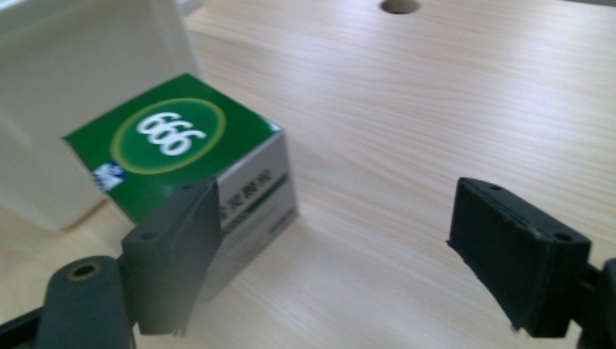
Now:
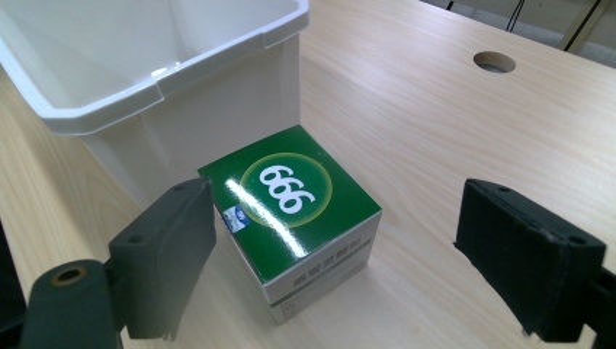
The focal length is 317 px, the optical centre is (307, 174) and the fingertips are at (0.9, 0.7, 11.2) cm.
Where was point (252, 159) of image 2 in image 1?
[128, 113]
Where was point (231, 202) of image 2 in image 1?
[104, 160]
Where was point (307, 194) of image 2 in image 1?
[196, 132]
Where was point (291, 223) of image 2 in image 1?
[176, 164]
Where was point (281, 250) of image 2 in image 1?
[165, 194]
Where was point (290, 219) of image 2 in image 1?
[176, 161]
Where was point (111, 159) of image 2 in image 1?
out of view
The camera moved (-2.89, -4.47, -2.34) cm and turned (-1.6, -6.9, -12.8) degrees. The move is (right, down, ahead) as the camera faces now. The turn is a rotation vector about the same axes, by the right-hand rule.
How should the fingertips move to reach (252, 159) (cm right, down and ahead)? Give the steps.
Match in image 1: (128, 113)
Lens distortion: small
With the camera's turn undone = (128, 113) rotated by (1.6, 6.9, 12.8) degrees = (192, 75)
Shift in y = 75 - 159 = -84 px
Pixels from centre = 75 - 174 = -99 px
Depth = (focal length * move down - pixels from centre * move ahead) / shift = (317 * (-4.47) - (-99) * (-2.34)) / (-84) = (-1416.99 - 231.66) / (-84) = -1648.65 / (-84) = 19.6 cm
Right of the camera = (x - centre x) * depth / focal length = (252 - 307) * 19.6 / 317 = -3.4 cm
Down from the camera = (y - centre y) * depth / focal length = (159 - 174) * 19.6 / 317 = -0.9 cm
Offset = (right, down, depth) - fingertips = (-3.4, -0.9, 19.6) - (0.9, 0.7, 11.2) = (-4.3, -1.6, 8.4) cm
Would closing now pinch that exact spot? no
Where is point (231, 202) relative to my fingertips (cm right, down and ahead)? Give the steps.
Match in image 1: (104, 160)
Lens distortion: small
With the camera's turn undone = (104, 160) rotated by (1.6, 6.9, 12.8) degrees = (162, 114)
Shift in y = 114 - 202 = -88 px
Pixels from centre = 114 - 174 = -60 px
Depth = (focal length * move down - pixels from centre * move ahead) / shift = (317 * (-4.47) - (-60) * (-2.34)) / (-88) = (-1416.99 - 140.4) / (-88) = -1557.39 / (-88) = 17.7 cm
Right of the camera = (x - centre x) * depth / focal length = (231 - 307) * 17.7 / 317 = -4.2 cm
Down from the camera = (y - centre y) * depth / focal length = (202 - 174) * 17.7 / 317 = 1.6 cm
Offset = (right, down, depth) - fingertips = (-4.2, 1.6, 17.7) - (0.9, 0.7, 11.2) = (-5.1, 0.9, 6.5) cm
Would closing now pinch that exact spot? no
